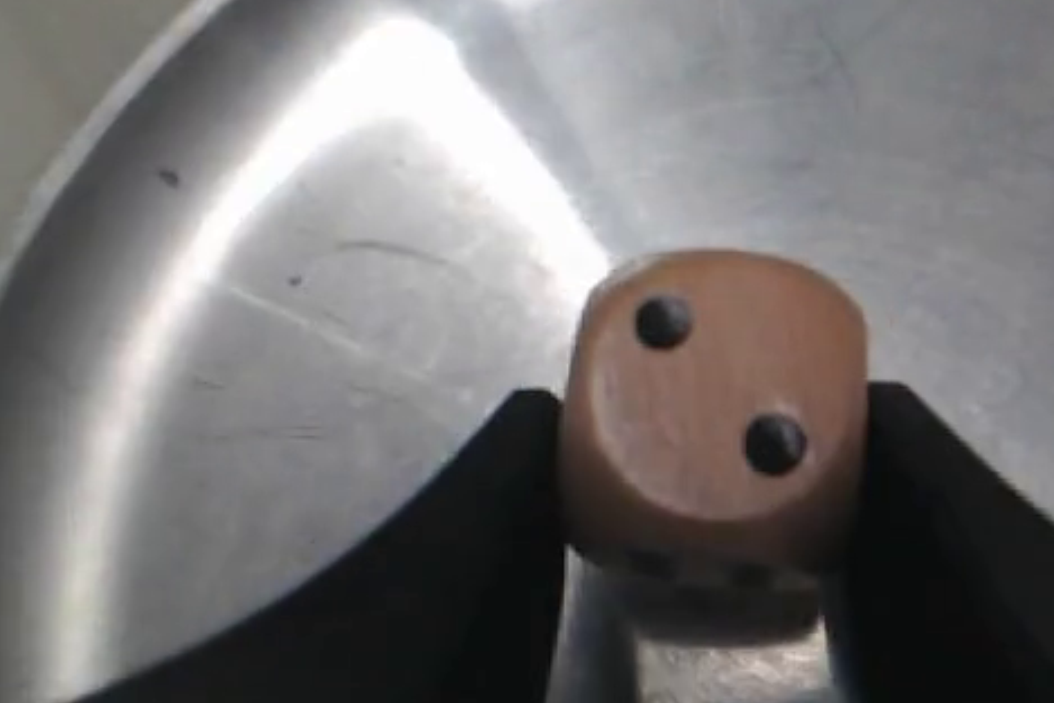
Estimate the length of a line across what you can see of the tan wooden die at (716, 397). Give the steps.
Physical size ≈ 2.9 cm
Endpoints: (700, 559), (732, 251)
Size in pixels = √((732 − 700)² + (559 − 251)²) = 310 px
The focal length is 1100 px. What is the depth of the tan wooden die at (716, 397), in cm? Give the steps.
Distance = focal length × physical size ÷ size in pixels = 1100 × 2.9 ÷ 310 = 10.3 cm
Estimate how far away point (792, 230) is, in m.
0.16
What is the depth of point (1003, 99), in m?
0.17
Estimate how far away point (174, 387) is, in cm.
15.6
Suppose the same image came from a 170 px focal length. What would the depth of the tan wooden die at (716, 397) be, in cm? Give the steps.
Distance = focal length × physical size ÷ size in pixels = 170 × 2.9 ÷ 310 = 1.6 cm
